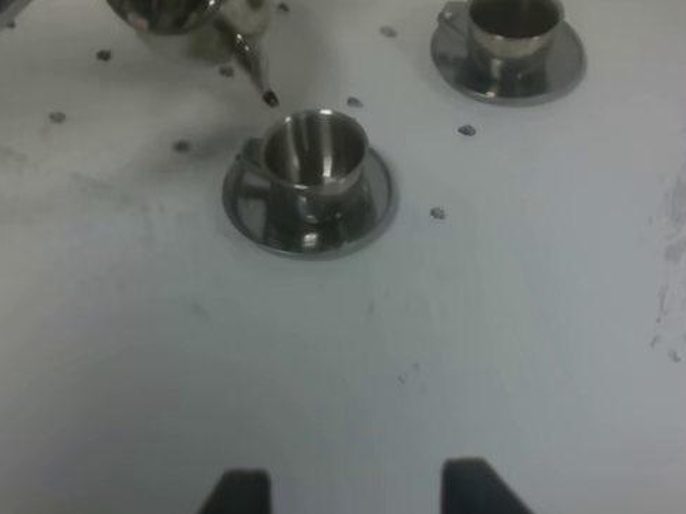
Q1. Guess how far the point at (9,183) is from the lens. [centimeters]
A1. That's 49.0 cm.

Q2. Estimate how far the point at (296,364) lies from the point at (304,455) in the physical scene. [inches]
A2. Roughly 1.9 in in a straight line.

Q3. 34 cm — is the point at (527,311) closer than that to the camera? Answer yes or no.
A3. no

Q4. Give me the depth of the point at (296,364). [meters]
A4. I'd say 0.412 m.

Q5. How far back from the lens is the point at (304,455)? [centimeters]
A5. That's 38.1 cm.

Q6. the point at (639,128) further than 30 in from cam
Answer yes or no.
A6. no

